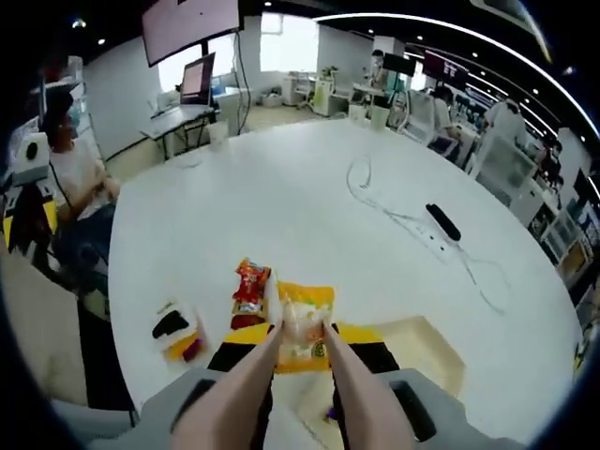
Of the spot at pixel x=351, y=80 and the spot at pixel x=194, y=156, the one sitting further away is the spot at pixel x=351, y=80.
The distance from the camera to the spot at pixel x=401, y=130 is 1.74 m.
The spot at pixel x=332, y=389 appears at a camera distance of 0.17 m.
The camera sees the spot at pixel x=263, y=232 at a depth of 0.34 m.
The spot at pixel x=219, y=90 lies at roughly 1.73 m from the camera.
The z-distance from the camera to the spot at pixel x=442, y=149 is 1.45 m.
